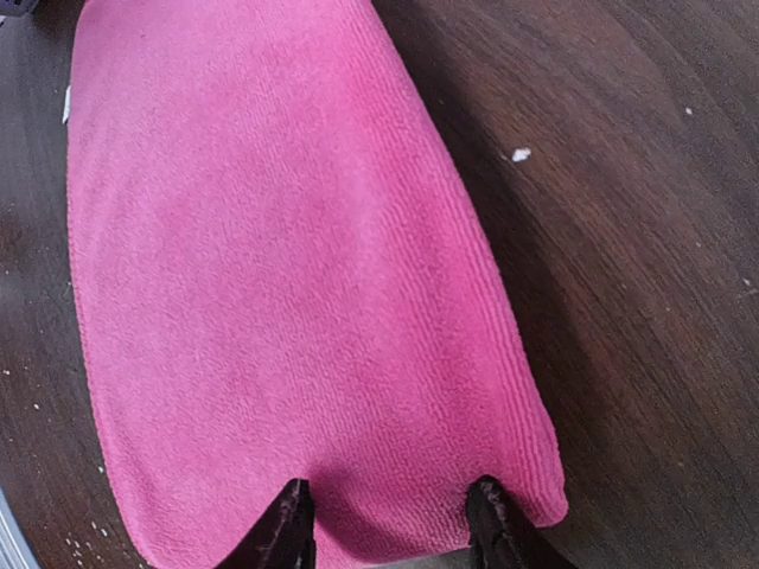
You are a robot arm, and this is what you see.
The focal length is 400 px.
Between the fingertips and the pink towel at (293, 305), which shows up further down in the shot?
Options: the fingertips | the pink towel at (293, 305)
the fingertips
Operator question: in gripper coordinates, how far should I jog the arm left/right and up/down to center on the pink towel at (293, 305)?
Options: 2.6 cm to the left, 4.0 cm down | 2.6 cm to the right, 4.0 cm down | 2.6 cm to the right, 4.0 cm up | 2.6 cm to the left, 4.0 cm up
2.6 cm to the left, 4.0 cm up
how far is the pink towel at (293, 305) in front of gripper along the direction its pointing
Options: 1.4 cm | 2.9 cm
2.9 cm
